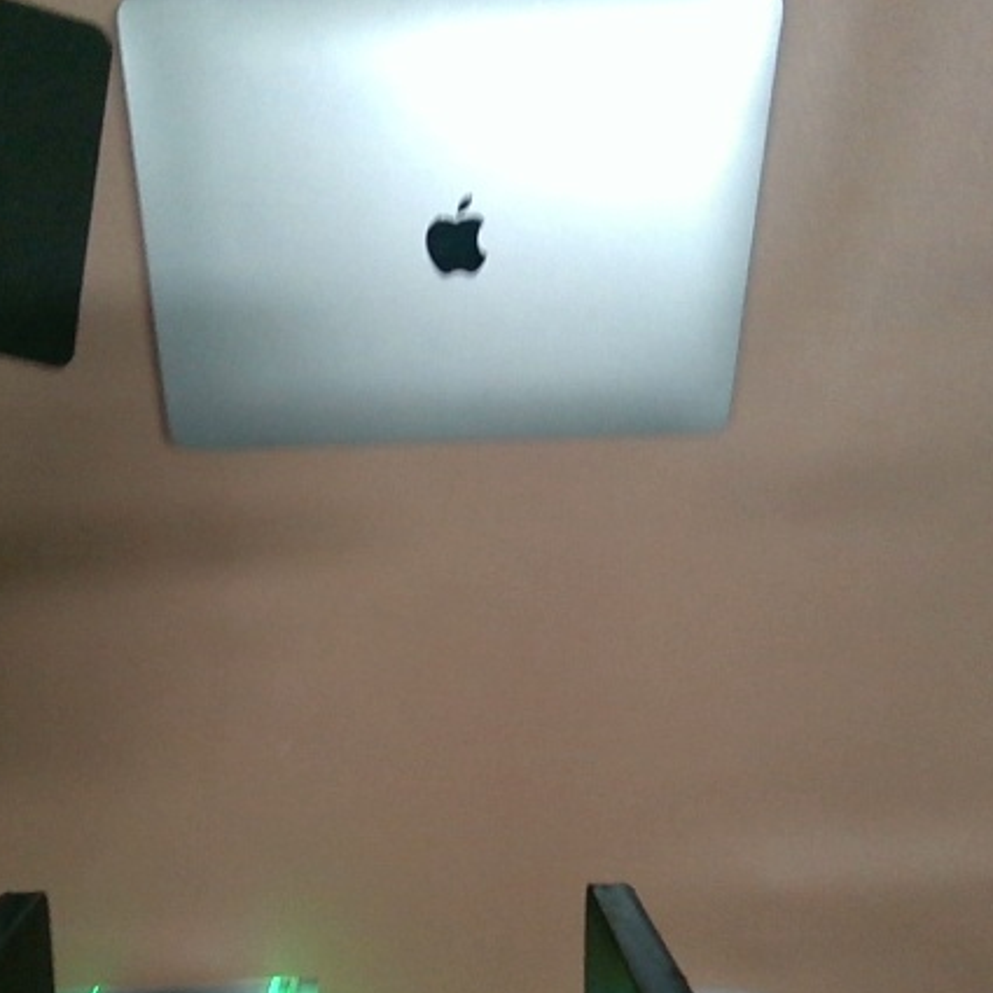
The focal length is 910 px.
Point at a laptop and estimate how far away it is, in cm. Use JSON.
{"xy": [438, 216], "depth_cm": 44.2}
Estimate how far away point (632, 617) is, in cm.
54.6
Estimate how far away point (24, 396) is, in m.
0.476
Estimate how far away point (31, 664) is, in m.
0.541
